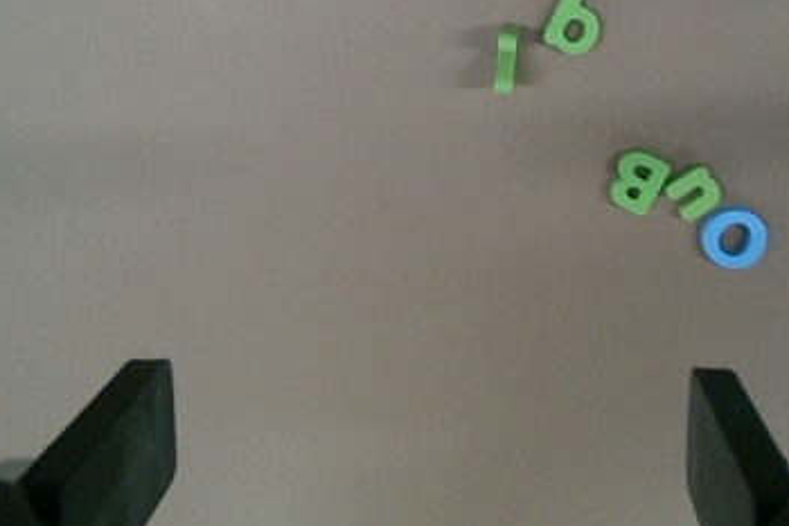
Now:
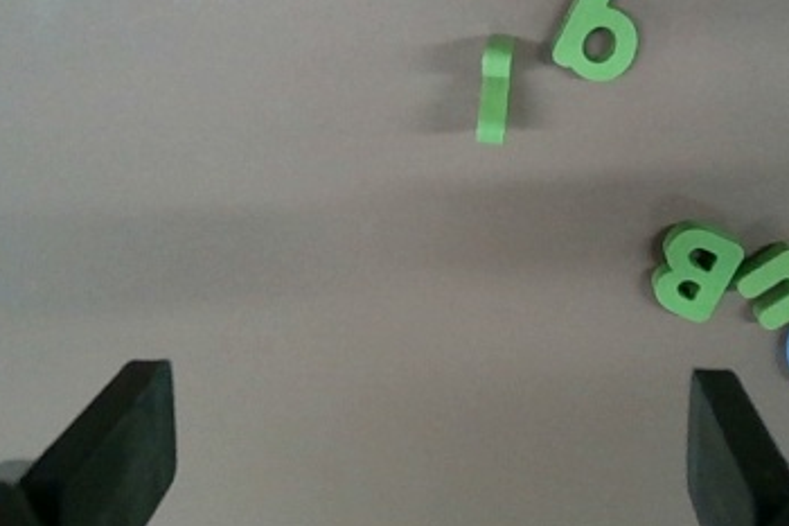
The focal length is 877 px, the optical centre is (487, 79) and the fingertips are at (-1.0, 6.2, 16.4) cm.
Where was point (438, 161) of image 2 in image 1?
[467, 106]
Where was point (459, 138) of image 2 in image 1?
[482, 91]
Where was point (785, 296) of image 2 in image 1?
[698, 198]
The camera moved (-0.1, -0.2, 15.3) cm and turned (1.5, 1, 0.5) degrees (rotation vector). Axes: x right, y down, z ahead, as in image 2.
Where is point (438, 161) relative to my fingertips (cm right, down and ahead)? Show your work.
Same point in image 1: (467, 106)
Lens distortion: small
Without the rotation = (467, 106) rotated by (-1.5, -1, -0.5) degrees = (452, 129)
Disparity in y = 129 - 161 = -32 px
Pixels from centre = 129 - 79 = 50 px
Depth = (focal length · move down - pixels from centre · move ahead) / disparity = (877 · (-0.2) - 50 · 15.3) / (-32) = (-175.4 - 765) / (-32) = -940.4 / (-32) = 29.4 cm
Right of the camera = (x - centre x) · depth / focal length = (438 - 487) · 29.4 / 877 = -1.6 cm
Down from the camera = (y - centre y) · depth / focal length = (161 - 79) · 29.4 / 877 = 2.7 cm
From the fingertips = (right, down, depth) - fingertips = (-1.6, 2.7, 29.4) - (-1.0, 6.2, 16.4) = (-0.6, -3.5, 13.0) cm
Between the fingers? no
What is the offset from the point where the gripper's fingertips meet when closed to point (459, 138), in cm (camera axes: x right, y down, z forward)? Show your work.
Same point in image 1: (482, 91)
Lens distortion: small
Without the rotation = (482, 91) rotated by (-1.5, -1, -0.5) degrees = (467, 114)
Disparity in y = 114 - 138 = -24 px
Pixels from centre = 114 - 79 = 35 px
Depth = (focal length · move down - pixels from centre · move ahead) / disparity = (877 · (-0.2) - 35 · 15.3) / (-24) = (-175.4 - 535.5) / (-24) = -710.9 / (-24) = 29.6 cm
Right of the camera = (x - centre x) · depth / focal length = (459 - 487) · 29.6 / 877 = -0.9 cm
Down from the camera = (y - centre y) · depth / focal length = (138 - 79) · 29.6 / 877 = 2.0 cm
From the fingertips = (right, down, depth) - fingertips = (-0.9, 2.0, 29.6) - (-1.0, 6.2, 16.4) = (0.1, -4.2, 13.2) cm
Between the fingers? no
